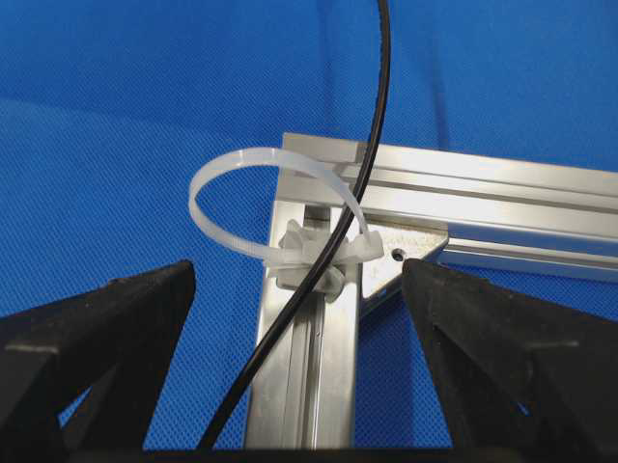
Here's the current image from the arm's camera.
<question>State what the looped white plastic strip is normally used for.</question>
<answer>Fastening or bundling cables</answer>
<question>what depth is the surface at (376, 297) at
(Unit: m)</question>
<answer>0.196 m</answer>
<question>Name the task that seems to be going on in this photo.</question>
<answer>Cable-tying a cable to a frame</answer>
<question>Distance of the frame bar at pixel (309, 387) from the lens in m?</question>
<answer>0.175 m</answer>
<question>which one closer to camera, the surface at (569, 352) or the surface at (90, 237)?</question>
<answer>The surface at (569, 352)</answer>
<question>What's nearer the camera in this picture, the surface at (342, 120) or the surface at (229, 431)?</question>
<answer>The surface at (229, 431)</answer>
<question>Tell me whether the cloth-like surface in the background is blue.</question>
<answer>Yes, the background surface is blue.</answer>
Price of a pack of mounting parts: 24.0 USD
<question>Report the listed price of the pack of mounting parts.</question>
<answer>24.0 USD</answer>
